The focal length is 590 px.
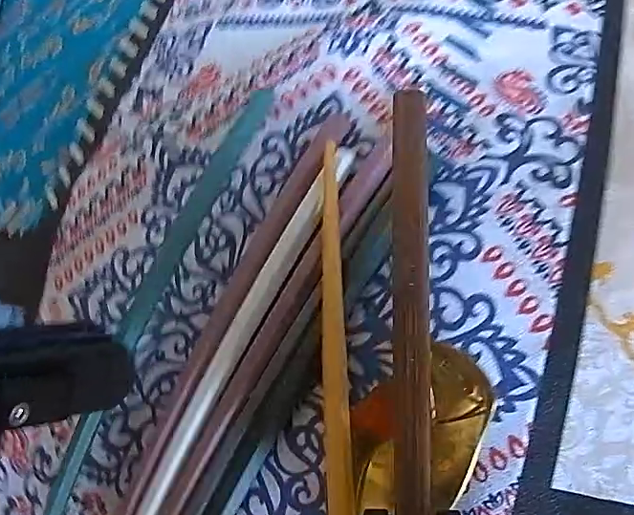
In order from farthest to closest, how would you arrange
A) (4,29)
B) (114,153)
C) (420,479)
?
1. (4,29)
2. (114,153)
3. (420,479)

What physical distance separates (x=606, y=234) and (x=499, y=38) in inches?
2.86

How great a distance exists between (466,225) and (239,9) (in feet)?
0.417

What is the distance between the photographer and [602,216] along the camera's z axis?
13.3cm

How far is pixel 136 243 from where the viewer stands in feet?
0.607

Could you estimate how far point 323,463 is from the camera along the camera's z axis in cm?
13.7

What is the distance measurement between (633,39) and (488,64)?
0.149 feet

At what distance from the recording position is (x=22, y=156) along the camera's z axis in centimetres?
23.0

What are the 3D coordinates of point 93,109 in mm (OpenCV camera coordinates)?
(-89, -62, 219)

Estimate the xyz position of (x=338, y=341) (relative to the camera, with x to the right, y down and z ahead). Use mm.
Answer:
(5, 20, 139)

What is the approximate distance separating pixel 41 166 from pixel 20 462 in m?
0.115

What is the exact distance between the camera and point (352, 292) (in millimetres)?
149

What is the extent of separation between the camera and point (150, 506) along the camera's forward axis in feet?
0.487

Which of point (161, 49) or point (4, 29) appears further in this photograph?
point (4, 29)

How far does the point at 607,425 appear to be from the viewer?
11.6 centimetres

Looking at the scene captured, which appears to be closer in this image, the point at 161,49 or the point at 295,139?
the point at 295,139

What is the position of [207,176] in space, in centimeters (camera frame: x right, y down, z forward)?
(-3.4, -2.6, 18.4)

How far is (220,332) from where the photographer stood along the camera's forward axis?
158mm

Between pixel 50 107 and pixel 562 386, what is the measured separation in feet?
0.746

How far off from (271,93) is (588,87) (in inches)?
3.78

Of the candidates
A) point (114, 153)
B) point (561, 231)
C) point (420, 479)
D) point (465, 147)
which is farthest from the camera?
point (114, 153)

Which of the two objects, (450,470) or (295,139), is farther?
(295,139)

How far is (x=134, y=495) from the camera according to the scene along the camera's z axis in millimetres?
152
